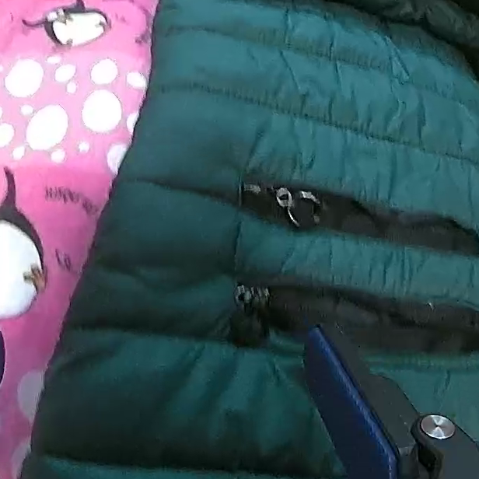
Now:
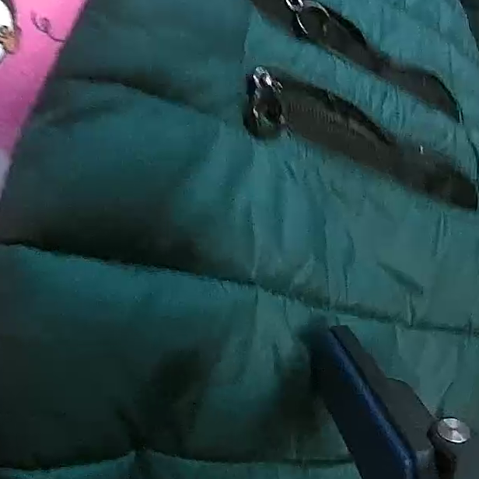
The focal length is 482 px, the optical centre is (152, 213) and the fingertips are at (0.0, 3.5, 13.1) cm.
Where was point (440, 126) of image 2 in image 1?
[453, 271]
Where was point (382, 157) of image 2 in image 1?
[373, 334]
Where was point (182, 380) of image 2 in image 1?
out of view
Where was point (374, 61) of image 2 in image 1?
[377, 225]
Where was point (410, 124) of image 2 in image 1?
[418, 282]
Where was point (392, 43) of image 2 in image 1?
[402, 194]
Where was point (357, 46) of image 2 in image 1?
[357, 217]
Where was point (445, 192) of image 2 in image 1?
[453, 344]
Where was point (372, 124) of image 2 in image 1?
[370, 299]
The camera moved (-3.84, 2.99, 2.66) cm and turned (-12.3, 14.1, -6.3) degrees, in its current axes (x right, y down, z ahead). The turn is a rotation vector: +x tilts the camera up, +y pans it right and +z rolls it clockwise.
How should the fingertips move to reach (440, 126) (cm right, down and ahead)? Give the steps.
Same point in image 1: (453, 271)
Lens distortion: large, but it has little effect on this depth
Without the rotation = (453, 271) rotated by (12.3, -14.1, 6.3) degrees = (304, 189)
Disparity in x = 304 - 440 = -136 px
Pixels from centre = 304 - 152 = 152 px
Depth = (focal length * move right - pixels from centre * move ahead) / disparity = (482 * (-3.84) - 152 * 2.66) / (-136) = (-1850.88 - 404.32) / (-136) = -2255.2 / (-136) = 16.6 cm
Right of the camera ~ 11.6 cm
Down from the camera ~ -3.5 cm
From the fingertips = (right, down, depth) - fingertips = (11.6, -3.5, 16.6) - (0.0, 3.5, 13.1) = (11.6, -7.0, 3.5) cm
Between the fingers? no
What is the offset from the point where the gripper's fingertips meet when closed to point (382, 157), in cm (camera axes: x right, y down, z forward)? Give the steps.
Same point in image 1: (373, 334)
Lens distortion: large, but it has little effect on this depth
Without the rotation = (373, 334) rotated by (12.3, -14.1, 6.3) degrees = (229, 238)
Disparity in x = 229 - 382 = -153 px
Pixels from centre = 229 - 152 = 77 px
Depth = (focal length * move right - pixels from centre * move ahead) / disparity = (482 * (-3.84) - 77 * 2.66) / (-153) = (-1850.88 - 204.82) / (-153) = -2055.7 / (-153) = 13.4 cm
Right of the camera ~ 6.9 cm
Down from the camera ~ -1.7 cm
From the fingertips = (right, down, depth) - fingertips = (6.9, -1.7, 13.4) - (0.0, 3.5, 13.1) = (6.9, -5.2, 0.3) cm
Between the fingers? no
